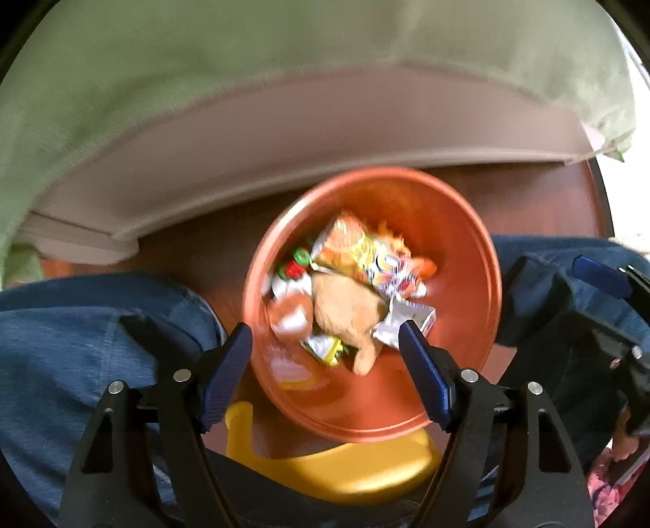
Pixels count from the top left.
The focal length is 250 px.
> Depth estimate for the orange trash bin @ (467,284), please. Answer in mm. Leave out the unit.
247
> depth of the yellow stool @ (345,467)
Answer in mm. Leave out the unit.
205
> Which of the spot at (440,321) and the spot at (212,415) is the camera farther from?
spot at (440,321)
> Compute the depth difference, the spot at (399,314) minus the spot at (327,100). Answer in mm. Leave out the unit.
98
> At what distance from the camera does the spot at (161,248) appear, in mm? Leave out the unit.
375
